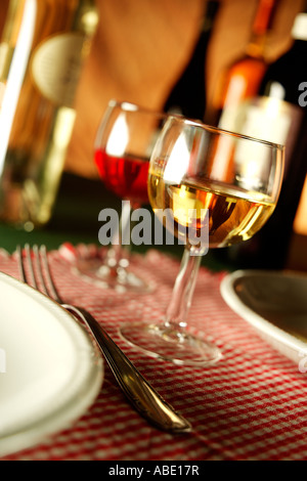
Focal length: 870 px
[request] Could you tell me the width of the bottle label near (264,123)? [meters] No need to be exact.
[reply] 0.07 m.
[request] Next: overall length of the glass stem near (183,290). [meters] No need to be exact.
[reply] 0.05 m.
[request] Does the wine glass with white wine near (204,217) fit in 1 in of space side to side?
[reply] No.
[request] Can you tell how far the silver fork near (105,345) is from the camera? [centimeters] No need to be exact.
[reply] 49 cm.
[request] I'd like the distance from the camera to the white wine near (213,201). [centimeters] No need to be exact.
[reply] 55 cm.
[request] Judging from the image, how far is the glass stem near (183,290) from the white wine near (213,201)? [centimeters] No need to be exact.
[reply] 7 cm.
